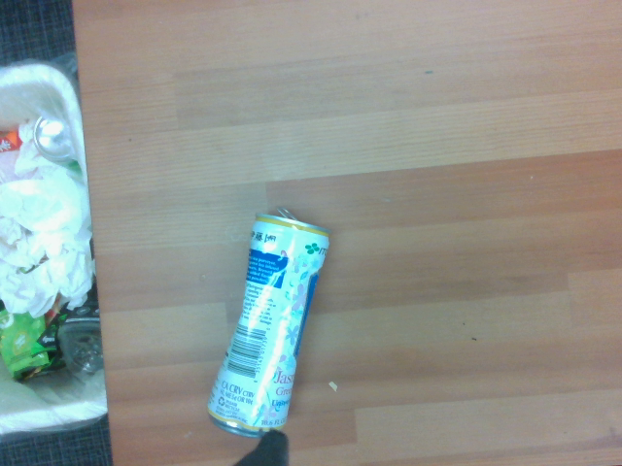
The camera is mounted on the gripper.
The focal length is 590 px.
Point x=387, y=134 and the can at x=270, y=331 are 165 millimeters apart.
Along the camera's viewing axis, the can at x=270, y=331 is 381 millimeters out.
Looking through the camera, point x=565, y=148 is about 426 millimeters away.
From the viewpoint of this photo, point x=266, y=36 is 432 millimeters away.
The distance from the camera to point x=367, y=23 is 431 millimeters.
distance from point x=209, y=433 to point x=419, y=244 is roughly 201 millimeters
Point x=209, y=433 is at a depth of 421 millimeters.
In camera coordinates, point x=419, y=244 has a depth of 415 millimeters.
